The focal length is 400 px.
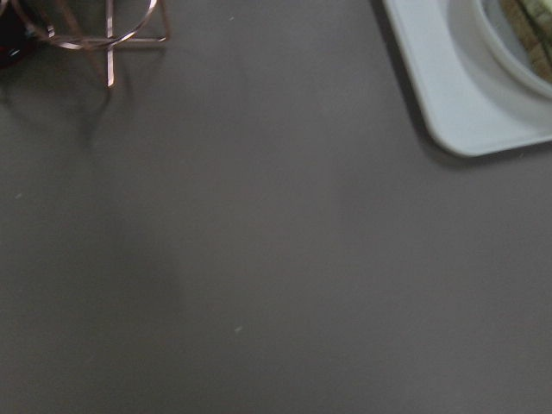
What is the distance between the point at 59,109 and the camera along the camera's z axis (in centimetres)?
29.2

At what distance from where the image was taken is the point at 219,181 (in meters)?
0.301

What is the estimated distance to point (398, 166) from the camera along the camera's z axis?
32.7 centimetres

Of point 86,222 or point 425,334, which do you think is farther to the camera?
point 425,334

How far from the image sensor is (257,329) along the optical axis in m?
0.284

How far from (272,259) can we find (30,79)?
22.1cm

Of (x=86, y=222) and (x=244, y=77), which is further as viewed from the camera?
(x=244, y=77)

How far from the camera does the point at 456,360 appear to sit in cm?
30.2

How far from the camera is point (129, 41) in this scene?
0.311 metres

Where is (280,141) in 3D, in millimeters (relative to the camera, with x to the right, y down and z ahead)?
(3, -54, 315)

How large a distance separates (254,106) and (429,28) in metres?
0.180

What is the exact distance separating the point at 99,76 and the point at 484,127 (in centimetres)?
31.6

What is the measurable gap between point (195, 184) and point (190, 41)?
11.7 cm

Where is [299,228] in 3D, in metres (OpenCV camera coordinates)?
(0.018, 0.015, 0.304)

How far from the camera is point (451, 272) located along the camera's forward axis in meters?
0.316

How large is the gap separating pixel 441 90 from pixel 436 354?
8.59 inches

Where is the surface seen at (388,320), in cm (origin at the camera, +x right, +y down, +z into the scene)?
(8.4, 8.3, 30.0)

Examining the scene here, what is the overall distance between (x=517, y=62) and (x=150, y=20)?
0.307 meters

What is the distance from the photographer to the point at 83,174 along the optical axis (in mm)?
286

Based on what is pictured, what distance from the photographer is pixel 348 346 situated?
0.957 feet

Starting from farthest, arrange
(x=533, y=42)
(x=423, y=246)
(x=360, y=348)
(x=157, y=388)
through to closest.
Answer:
(x=533, y=42) > (x=423, y=246) > (x=360, y=348) > (x=157, y=388)

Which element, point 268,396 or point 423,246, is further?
point 423,246

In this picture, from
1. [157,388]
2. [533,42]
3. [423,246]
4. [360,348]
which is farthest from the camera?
[533,42]
